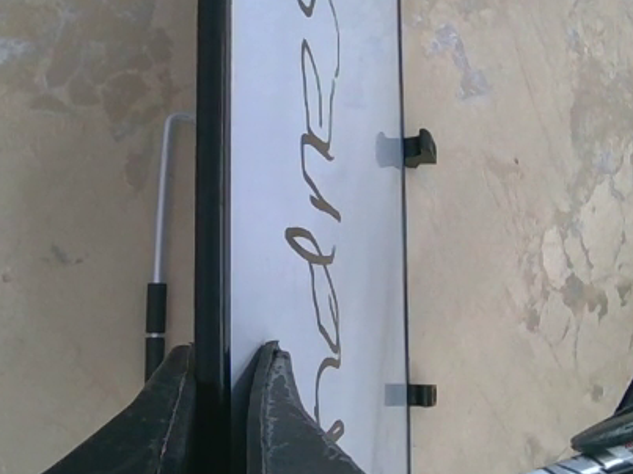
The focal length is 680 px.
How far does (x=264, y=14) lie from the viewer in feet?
0.502

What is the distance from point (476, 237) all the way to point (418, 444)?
14.3cm

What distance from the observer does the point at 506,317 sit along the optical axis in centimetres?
47.3

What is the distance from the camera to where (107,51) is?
1.175 ft

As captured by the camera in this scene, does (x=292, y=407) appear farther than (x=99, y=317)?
No

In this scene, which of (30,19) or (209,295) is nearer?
(209,295)

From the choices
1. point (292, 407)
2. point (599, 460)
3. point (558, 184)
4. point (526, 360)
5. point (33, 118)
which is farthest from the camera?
point (558, 184)

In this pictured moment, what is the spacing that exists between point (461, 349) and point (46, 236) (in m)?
0.270

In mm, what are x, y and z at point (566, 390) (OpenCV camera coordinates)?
(177, 109, 491)

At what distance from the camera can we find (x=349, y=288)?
236 mm

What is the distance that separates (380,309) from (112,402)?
14.8cm

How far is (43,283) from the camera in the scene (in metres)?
0.329

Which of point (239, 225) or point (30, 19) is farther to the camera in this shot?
point (30, 19)

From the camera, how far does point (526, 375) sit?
0.475m

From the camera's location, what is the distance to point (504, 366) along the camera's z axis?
0.467 meters

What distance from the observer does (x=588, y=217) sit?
521 millimetres

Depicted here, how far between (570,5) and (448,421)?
0.332m

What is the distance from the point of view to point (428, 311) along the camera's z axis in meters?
0.441

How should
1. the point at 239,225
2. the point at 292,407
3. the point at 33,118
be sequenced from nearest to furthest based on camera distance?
1. the point at 292,407
2. the point at 239,225
3. the point at 33,118

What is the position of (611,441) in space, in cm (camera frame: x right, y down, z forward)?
(9.6, 6.7, 22.6)

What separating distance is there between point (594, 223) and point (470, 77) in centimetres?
15.0

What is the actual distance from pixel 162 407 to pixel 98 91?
0.285 m

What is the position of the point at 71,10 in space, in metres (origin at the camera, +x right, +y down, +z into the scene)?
(-0.131, -0.120, 0.351)
